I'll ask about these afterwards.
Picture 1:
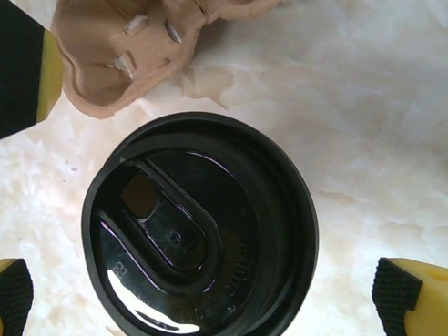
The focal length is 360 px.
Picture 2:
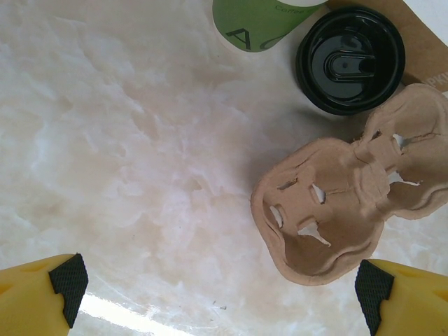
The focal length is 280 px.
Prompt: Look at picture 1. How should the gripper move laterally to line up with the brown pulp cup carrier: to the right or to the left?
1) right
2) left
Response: 2

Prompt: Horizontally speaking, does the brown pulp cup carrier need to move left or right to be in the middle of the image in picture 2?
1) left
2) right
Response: 1

